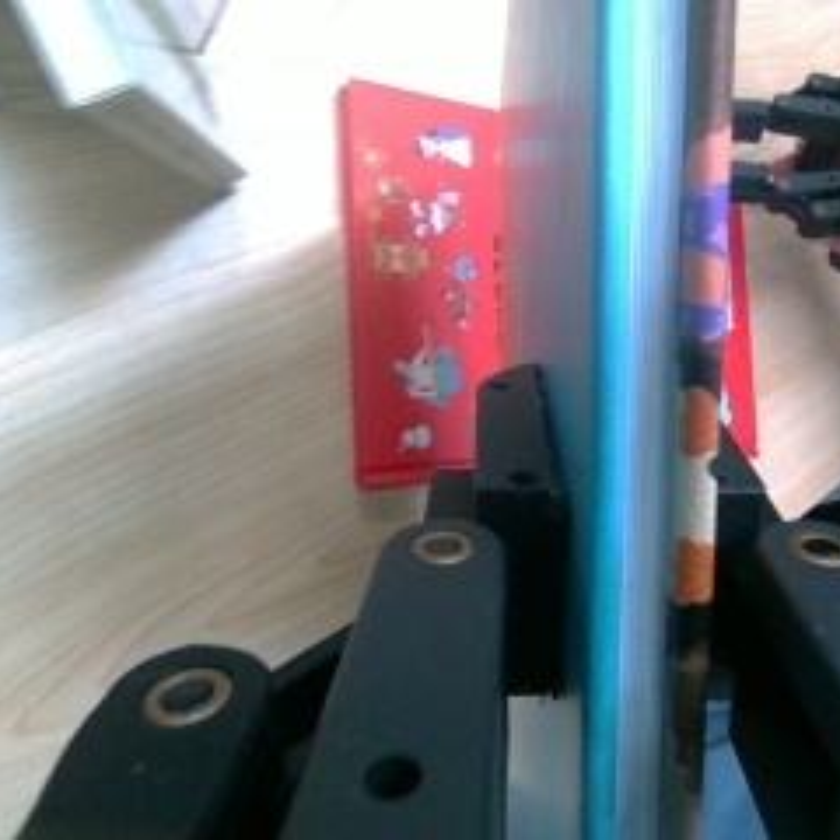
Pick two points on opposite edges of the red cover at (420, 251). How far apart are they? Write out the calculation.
Physical span ~ 17.3 cm
Opposite edges: (420, 96), (420, 481)
Span in pixels = 481 - 96 = 385 px
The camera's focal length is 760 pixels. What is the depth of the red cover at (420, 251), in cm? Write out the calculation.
Depth = focal length * physical span / span in pixels = 760 * 17.3 / 385 = 34.2 cm
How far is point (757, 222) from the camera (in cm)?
48.2
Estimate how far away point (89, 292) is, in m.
0.276
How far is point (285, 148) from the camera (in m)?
0.319
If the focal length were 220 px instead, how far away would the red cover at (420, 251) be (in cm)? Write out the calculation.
Depth = focal length * physical span / span in pixels = 220 * 17.3 / 385 = 9.9 cm
